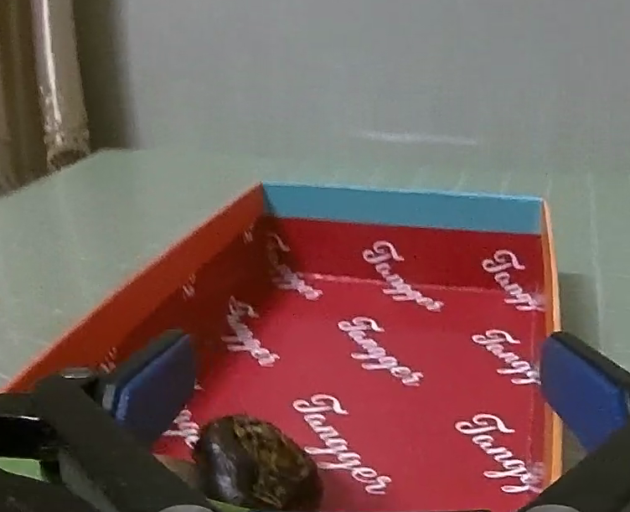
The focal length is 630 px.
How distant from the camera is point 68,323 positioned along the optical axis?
13.41 inches

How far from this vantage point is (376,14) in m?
0.59

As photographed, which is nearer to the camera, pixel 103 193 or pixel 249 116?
pixel 103 193

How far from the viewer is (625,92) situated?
524 millimetres

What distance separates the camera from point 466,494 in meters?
0.21

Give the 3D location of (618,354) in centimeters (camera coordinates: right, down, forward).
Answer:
(14.8, 5.2, 28.2)

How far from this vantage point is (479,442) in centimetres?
23.6

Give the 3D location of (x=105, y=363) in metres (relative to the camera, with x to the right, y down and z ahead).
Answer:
(-0.083, 0.043, 0.237)

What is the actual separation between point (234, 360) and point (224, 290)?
0.05 m

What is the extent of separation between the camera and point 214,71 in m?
0.69

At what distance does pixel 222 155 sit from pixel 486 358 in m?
0.51

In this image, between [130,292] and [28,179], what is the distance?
566 mm

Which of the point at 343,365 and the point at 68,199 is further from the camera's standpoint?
the point at 68,199

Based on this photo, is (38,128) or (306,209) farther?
(38,128)

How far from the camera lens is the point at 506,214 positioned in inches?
12.93

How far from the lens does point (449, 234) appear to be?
345 mm

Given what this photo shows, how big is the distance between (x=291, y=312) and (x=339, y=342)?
0.04 meters
